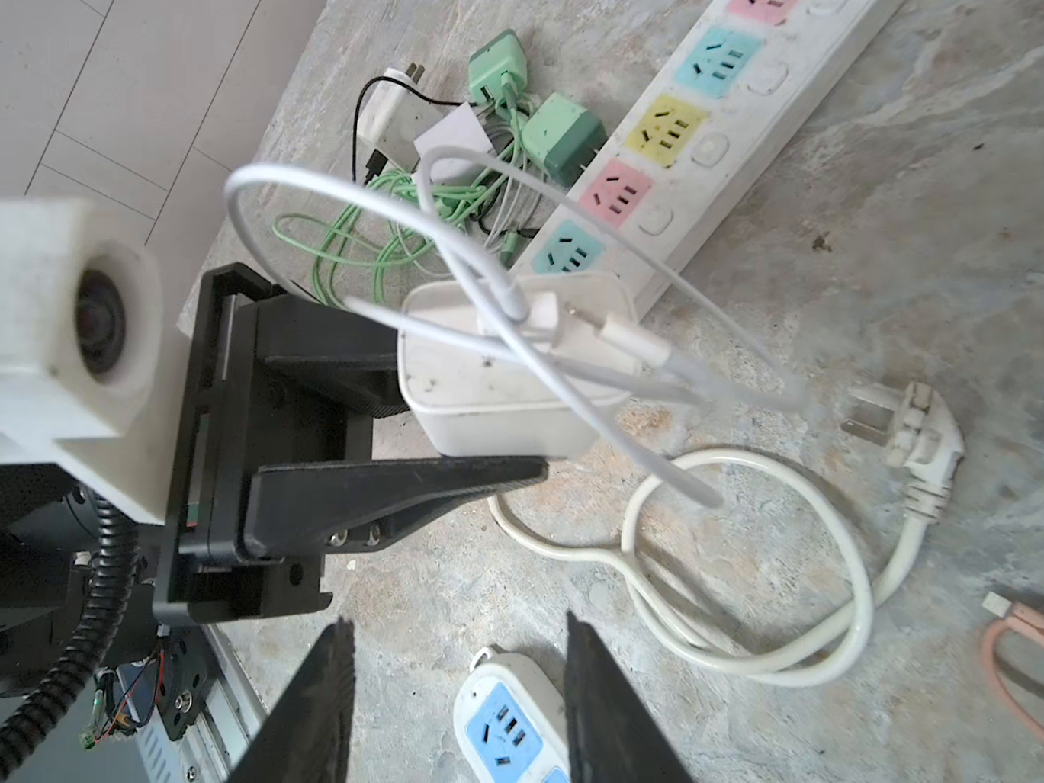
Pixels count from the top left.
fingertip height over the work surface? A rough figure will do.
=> The tool tip's height over the work surface is 0.21 m.
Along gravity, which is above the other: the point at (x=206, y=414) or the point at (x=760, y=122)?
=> The one that's higher is the point at (x=206, y=414).
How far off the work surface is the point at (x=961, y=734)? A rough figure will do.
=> The point at (x=961, y=734) is 0.00 m above the work surface.
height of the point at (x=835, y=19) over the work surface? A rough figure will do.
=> Relative to the work surface, the height of the point at (x=835, y=19) is 0.03 m.
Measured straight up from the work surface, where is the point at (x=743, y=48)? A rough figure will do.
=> Relative to the work surface, the height of the point at (x=743, y=48) is 0.03 m.
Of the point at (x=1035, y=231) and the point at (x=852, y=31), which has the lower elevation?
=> The one that's lower is the point at (x=1035, y=231).
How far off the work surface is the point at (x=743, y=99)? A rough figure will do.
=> The point at (x=743, y=99) is 0.03 m above the work surface.
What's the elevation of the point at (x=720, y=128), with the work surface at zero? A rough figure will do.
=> Relative to the work surface, the height of the point at (x=720, y=128) is 0.03 m.
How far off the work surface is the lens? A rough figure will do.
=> The camera is 0.29 m above the work surface.
